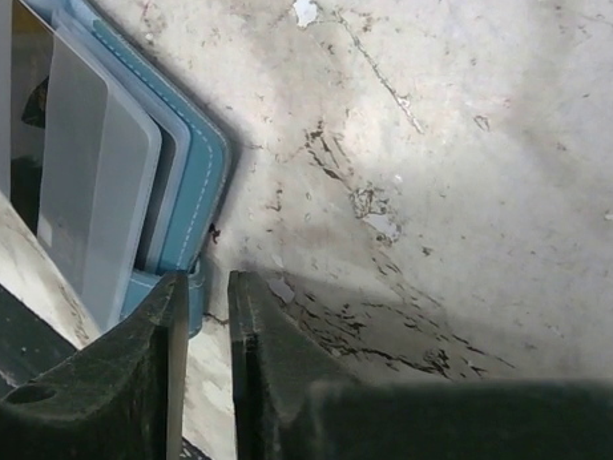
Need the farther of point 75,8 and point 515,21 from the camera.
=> Point 75,8.
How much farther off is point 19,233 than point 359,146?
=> About 13.2 cm.
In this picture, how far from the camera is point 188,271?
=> About 16.0 cm.
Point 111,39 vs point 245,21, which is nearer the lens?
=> Point 245,21.
